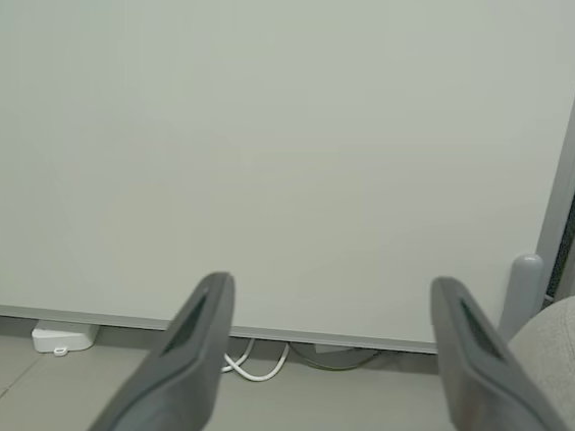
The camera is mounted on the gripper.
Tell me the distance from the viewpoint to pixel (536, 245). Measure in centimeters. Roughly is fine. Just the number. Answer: 64
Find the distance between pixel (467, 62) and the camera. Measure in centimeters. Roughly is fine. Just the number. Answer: 56
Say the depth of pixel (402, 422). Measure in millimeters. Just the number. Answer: 691
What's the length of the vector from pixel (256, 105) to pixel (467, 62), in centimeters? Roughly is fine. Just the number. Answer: 25
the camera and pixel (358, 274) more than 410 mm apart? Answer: Yes
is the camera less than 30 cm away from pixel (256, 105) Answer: No
